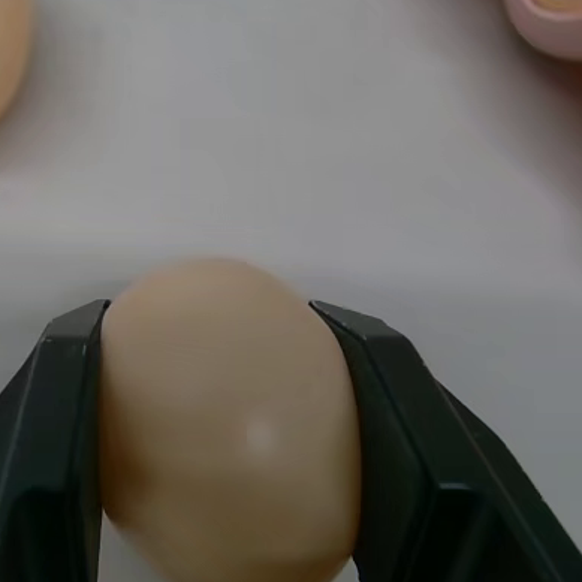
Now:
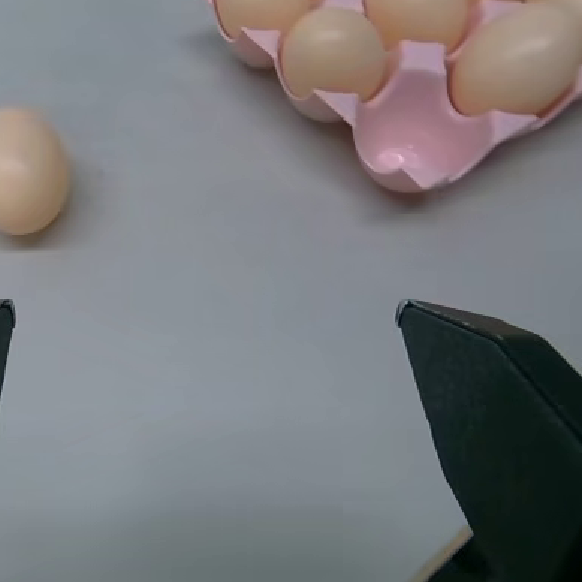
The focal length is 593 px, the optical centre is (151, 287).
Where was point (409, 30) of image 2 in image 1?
out of view
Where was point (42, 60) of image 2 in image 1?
out of view
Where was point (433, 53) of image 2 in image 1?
out of view
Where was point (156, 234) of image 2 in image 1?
[221, 239]
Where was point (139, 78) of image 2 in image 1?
out of view
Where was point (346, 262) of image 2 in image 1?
[545, 351]
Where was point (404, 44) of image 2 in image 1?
out of view
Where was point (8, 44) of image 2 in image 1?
out of view
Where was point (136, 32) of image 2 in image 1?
out of view
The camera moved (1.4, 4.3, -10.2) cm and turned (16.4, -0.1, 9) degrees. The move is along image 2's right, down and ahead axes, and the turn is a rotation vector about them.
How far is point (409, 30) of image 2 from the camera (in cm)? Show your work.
Match in image 1: out of view, so can't triangulate
Estimated depth ≈ 23.3 cm
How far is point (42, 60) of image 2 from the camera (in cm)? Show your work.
Match in image 1: out of view, so can't triangulate
Estimated depth ≈ 27.5 cm
